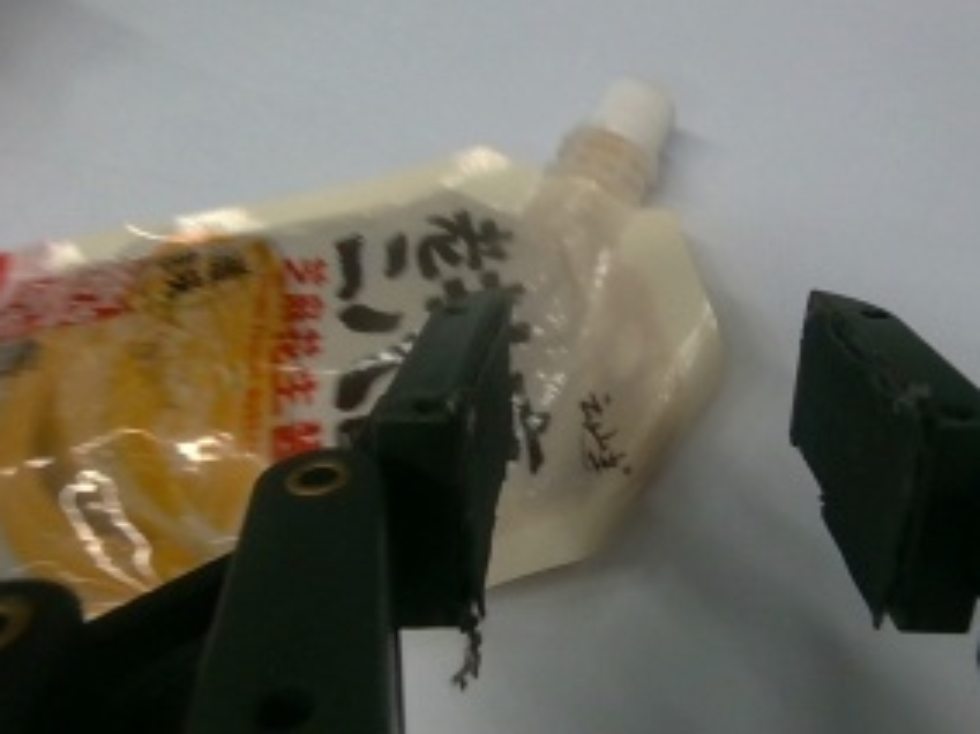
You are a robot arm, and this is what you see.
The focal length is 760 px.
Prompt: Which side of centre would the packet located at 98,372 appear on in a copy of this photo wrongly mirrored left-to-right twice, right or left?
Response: left

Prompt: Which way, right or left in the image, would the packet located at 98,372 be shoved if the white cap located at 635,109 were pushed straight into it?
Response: left

